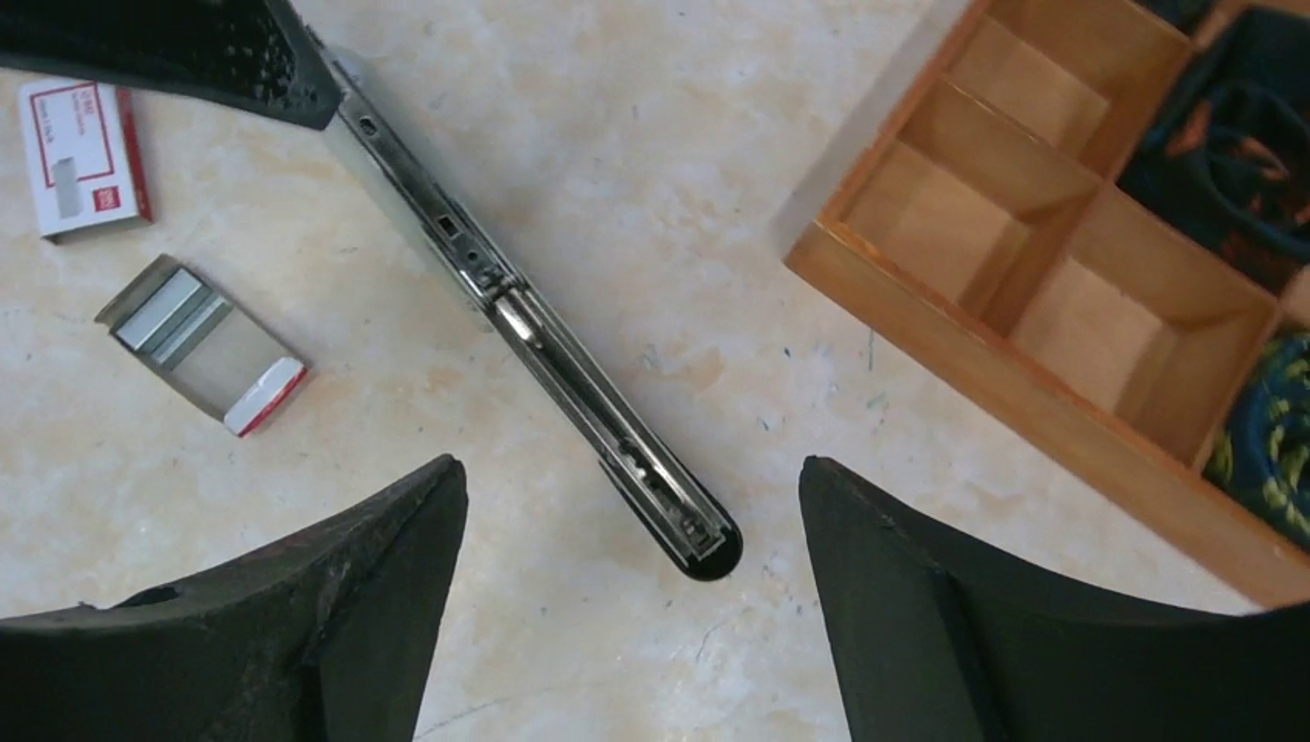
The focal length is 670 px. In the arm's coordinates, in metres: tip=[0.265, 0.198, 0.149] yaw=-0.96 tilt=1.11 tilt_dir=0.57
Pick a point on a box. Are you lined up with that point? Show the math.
Box: pixel (74, 115)
Going straight down, the gripper lands at: (619, 498)
Error right in the image ~ -0.233 m
Error up in the image ~ 0.158 m
Image right, in the arm's axes = (cos(yaw), sin(yaw)) = (cos(-0.96), sin(-0.96)) = (0.574, -0.819)
Image up, in the arm's axes = (-sin(yaw), cos(yaw)) = (0.819, 0.574)
Move = error right * image right + error up * image up = -0.233 * (0.574, -0.819) + 0.158 * (0.819, 0.574) = (-0.004, 0.282) m
New position = tip + move = (0.265, 0.198) + (-0.004, 0.282) = (0.261, 0.480) m
Length of the move = sqrt((-0.004)**2 + 0.282**2) = 0.282 m
Lined up (within 0.02 m)? 0.282 >= 0.02, so no
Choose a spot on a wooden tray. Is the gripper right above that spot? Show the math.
Wooden tray: pixel (980, 246)
Going straight down, the gripper lands at: (619, 498)
Error right in the image ~ 0.166 m
Error up in the image ~ 0.117 m
Image right, in the arm's axes = (cos(yaw), sin(yaw)) = (cos(-0.96), sin(-0.96)) = (0.574, -0.819)
Image up, in the arm's axes = (-sin(yaw), cos(yaw)) = (0.819, 0.574)
Move = error right * image right + error up * image up = 0.166 * (0.574, -0.819) + 0.117 * (0.819, 0.574) = (0.191, -0.069) m
New position = tip + move = (0.265, 0.198) + (0.191, -0.069) = (0.456, 0.129) m
Length of the move = sqrt(0.191**2 + (-0.069)**2) = 0.203 m
Lined up (within 0.02 m)? 0.203 >= 0.02, so no
